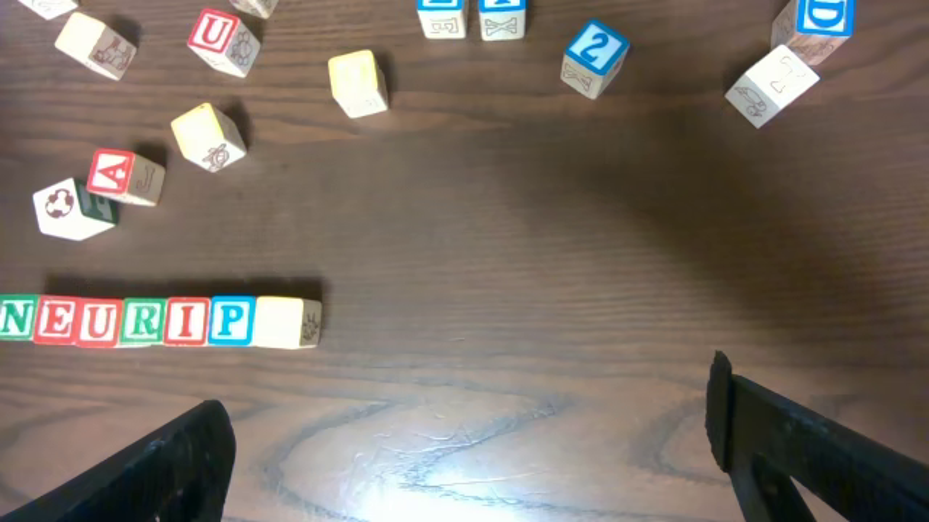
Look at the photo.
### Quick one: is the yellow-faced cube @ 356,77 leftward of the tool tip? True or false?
True.

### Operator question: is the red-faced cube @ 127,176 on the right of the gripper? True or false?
False.

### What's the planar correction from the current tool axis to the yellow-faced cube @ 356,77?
6.9 centimetres to the left / 5.2 centimetres up.

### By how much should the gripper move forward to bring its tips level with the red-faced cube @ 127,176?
23.2 centimetres.

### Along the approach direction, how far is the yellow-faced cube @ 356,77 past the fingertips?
25.2 centimetres.

